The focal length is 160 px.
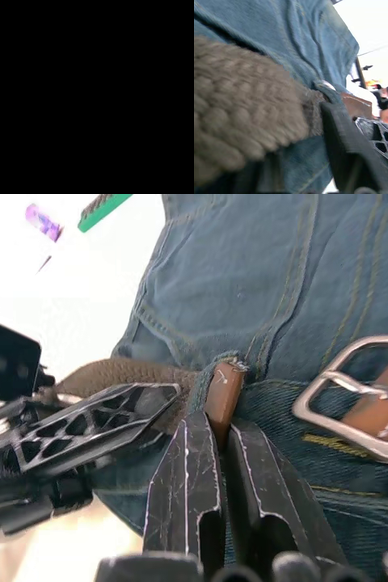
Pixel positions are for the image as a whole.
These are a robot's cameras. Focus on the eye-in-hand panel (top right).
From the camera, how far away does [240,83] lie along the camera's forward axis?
0.210ft

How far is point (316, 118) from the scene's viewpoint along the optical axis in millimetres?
92

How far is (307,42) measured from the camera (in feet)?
0.621

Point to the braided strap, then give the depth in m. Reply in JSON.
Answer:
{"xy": [229, 121], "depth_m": 0.060}

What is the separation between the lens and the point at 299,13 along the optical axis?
0.671 ft

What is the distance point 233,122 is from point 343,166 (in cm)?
4.7

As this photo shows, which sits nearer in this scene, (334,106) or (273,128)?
(273,128)

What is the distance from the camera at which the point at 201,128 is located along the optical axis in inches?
2.22

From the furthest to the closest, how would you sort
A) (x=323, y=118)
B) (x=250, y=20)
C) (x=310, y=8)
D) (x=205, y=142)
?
(x=310, y=8) > (x=250, y=20) > (x=323, y=118) > (x=205, y=142)

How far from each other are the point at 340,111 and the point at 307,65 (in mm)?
91

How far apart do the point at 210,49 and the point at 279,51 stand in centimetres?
7.8

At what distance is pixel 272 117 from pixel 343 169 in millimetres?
36

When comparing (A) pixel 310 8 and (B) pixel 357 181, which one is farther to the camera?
(A) pixel 310 8

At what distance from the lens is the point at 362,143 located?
0.066m

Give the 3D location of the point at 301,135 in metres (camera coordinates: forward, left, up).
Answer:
(0.073, -0.005, -0.018)

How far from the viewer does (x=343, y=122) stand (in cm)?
7.6

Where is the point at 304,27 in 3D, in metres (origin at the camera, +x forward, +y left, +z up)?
(0.205, -0.017, 0.090)

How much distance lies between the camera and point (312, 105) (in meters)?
0.095
